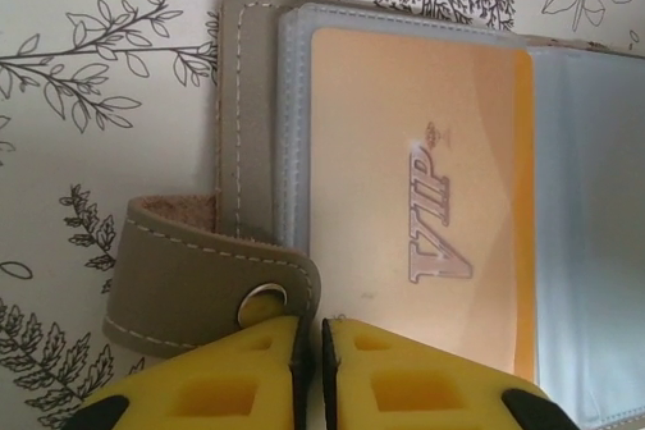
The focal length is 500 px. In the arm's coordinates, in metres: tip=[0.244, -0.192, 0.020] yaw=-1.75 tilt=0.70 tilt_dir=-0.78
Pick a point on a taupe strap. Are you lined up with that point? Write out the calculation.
Taupe strap: pixel (200, 279)
Where the gripper would land if lowered vertically: (298, 331)
Error right in the image ≈ -0.023 m
Error up in the image ≈ 0.013 m
Image right, in the arm's axes = (cos(yaw), sin(yaw)) = (cos(-1.75), sin(-1.75)) = (-0.178, -0.984)
Image up, in the arm's axes = (-sin(yaw), cos(yaw)) = (0.984, -0.178)
Move = error right × image right + error up × image up = -0.023 × (-0.178, -0.984) + 0.013 × (0.984, -0.178) = (0.017, 0.020) m
New position = tip + move = (0.244, -0.192) + (0.017, 0.020) = (0.261, -0.172) m
Distance to move = √(0.017² + 0.020²) = 0.026 m
Lined up (within 0.02 m)? 0.026 ≥ 0.02, so no
